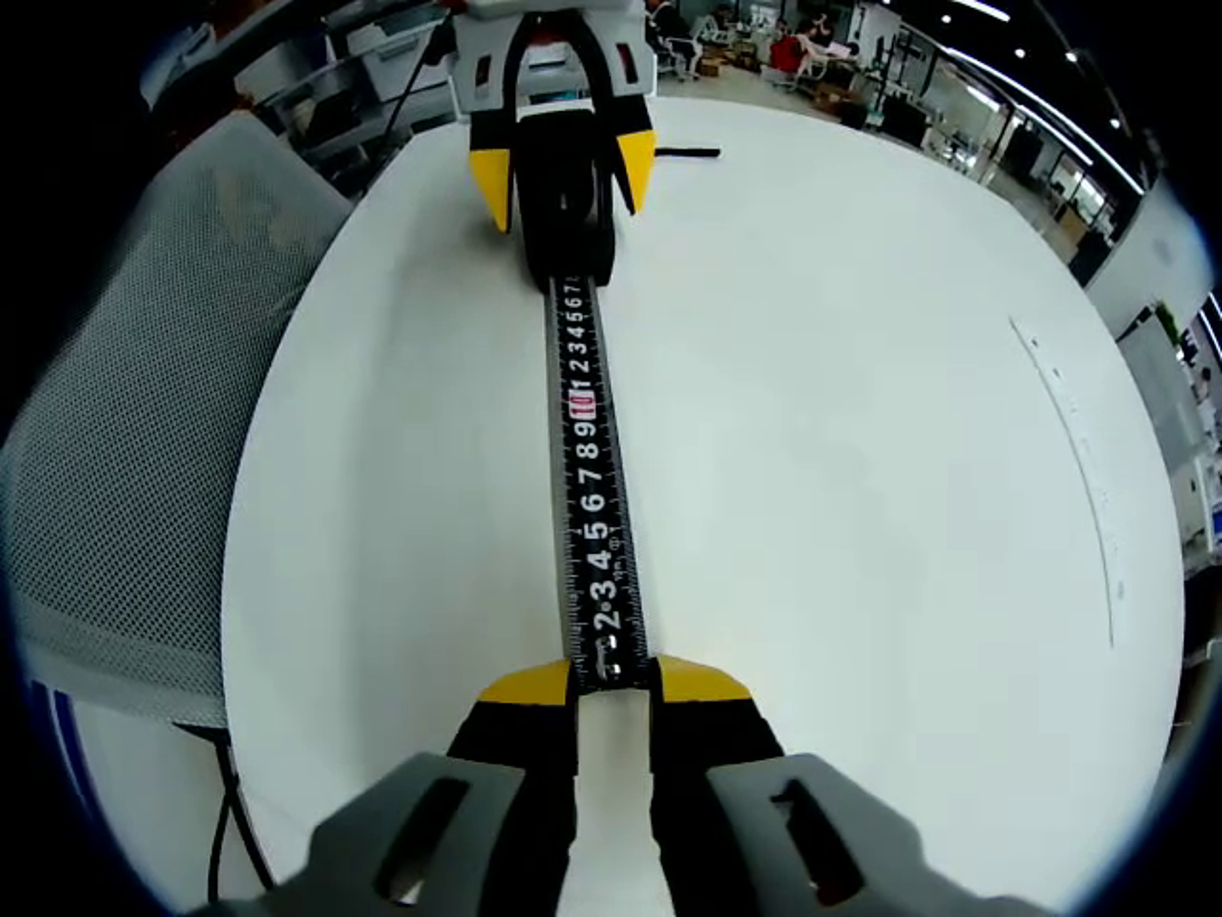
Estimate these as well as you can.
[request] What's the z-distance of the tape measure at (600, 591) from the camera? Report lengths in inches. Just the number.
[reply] 4.8
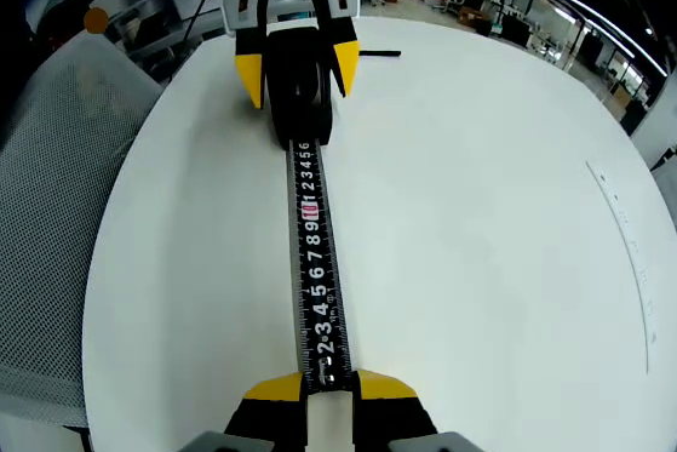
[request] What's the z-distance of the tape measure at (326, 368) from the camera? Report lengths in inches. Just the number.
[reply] 4.4
